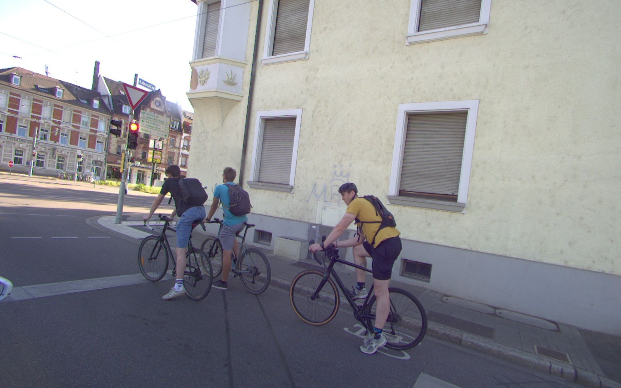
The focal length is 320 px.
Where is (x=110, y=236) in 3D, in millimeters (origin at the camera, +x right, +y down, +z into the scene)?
(-5214, 835, 8259)

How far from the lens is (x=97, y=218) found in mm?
10943

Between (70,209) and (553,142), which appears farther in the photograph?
(70,209)

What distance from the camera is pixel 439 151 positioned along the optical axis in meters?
6.51

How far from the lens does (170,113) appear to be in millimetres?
66158

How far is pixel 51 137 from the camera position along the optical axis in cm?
4785

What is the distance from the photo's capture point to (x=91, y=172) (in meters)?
52.8

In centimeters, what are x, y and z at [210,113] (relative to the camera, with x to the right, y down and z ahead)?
(-310, -263, 972)

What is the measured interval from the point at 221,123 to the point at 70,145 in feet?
177

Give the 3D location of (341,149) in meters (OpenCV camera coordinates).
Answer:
(0.70, -1.21, 7.49)

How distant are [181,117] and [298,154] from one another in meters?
67.1

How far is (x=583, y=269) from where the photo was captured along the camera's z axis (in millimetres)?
5143

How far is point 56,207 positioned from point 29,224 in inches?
189

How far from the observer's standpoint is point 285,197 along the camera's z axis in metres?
8.26

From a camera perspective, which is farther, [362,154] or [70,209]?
[70,209]

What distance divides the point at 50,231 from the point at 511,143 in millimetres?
10256

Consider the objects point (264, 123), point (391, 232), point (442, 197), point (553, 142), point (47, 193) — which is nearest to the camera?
point (391, 232)

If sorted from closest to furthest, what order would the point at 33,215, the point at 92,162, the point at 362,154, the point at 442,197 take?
the point at 442,197 → the point at 362,154 → the point at 33,215 → the point at 92,162

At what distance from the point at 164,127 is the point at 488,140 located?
9.89m

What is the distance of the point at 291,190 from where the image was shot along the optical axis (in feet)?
26.6

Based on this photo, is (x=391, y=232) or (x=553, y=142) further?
(x=553, y=142)

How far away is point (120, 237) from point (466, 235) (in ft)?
26.9

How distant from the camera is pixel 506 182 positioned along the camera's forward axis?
226 inches
